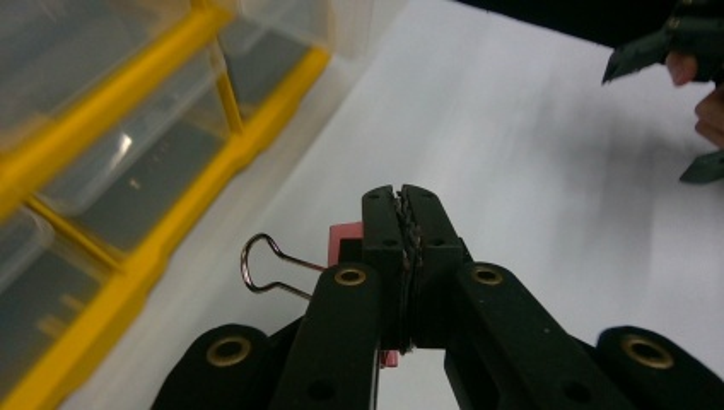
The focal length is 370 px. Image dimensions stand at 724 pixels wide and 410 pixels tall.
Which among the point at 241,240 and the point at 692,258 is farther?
the point at 692,258

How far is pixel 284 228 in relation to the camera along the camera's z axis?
0.26 meters

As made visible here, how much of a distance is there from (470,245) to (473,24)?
10.75 inches

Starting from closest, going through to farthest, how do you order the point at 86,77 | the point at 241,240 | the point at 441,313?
the point at 441,313 → the point at 86,77 → the point at 241,240

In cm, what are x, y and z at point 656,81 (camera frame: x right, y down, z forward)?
(31.2, -13.2, 38.9)

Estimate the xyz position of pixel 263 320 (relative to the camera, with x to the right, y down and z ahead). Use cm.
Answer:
(-6.1, 7.1, 23.0)

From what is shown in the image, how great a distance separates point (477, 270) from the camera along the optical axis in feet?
0.25

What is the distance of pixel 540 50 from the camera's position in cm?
39.8

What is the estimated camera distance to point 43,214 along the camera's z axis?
0.15m

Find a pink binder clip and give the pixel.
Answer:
[344, 233]

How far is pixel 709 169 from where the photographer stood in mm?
201

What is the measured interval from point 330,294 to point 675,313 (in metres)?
0.30

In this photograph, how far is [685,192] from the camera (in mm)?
316

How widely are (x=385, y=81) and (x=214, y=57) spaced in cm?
18.3

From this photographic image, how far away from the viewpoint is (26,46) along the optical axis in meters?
0.13

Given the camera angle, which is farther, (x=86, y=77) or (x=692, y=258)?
(x=692, y=258)

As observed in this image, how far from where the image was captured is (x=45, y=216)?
6.01 inches

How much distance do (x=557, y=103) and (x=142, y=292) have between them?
0.38 m
